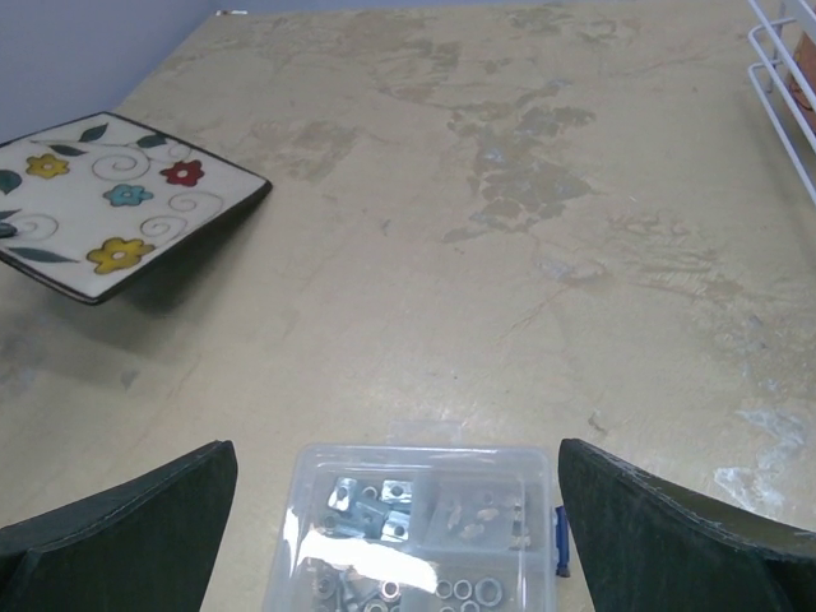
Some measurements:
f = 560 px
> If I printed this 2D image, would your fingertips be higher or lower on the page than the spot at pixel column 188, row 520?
Higher.
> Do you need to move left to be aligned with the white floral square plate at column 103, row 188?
Yes.
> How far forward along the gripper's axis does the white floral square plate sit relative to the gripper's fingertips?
About 13.6 in.
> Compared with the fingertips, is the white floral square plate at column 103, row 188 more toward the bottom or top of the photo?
Top.
